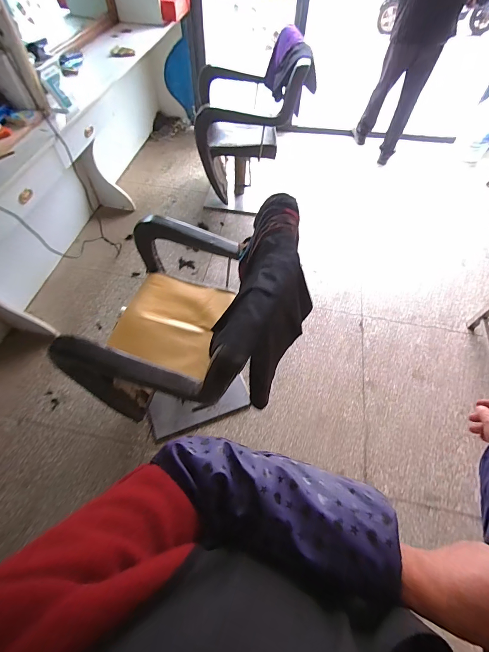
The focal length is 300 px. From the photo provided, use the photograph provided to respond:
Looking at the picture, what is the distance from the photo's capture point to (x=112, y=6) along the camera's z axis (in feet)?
6.281

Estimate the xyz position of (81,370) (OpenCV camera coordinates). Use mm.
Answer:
(-504, 137, 941)

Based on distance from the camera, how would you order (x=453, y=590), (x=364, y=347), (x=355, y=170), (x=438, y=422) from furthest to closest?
(x=355, y=170), (x=364, y=347), (x=438, y=422), (x=453, y=590)

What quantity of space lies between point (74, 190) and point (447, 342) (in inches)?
81.34

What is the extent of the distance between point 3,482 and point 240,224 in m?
1.817

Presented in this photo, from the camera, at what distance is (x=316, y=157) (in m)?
2.555

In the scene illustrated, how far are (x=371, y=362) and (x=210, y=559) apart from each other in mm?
1474

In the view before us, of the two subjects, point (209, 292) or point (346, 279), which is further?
point (346, 279)

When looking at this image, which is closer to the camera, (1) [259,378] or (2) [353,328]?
(1) [259,378]

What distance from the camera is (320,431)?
1.359 metres

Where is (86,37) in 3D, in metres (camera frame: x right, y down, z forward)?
(-0.894, -1.636, 1.731)

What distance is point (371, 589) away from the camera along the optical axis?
9.51 inches

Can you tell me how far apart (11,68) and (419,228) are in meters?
2.284

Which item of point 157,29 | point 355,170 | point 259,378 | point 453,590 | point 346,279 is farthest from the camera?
point 355,170

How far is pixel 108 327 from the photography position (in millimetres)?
1598

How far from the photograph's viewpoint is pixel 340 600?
0.241m

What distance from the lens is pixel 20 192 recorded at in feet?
3.714

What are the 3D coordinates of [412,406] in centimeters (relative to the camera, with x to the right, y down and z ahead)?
(79.0, 37.9, 143.0)

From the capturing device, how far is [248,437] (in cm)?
133.5

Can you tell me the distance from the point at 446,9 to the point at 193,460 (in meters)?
2.933

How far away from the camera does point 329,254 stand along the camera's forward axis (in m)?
1.879

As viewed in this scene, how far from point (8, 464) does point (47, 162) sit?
126.8 centimetres

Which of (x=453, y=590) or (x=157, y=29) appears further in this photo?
(x=157, y=29)
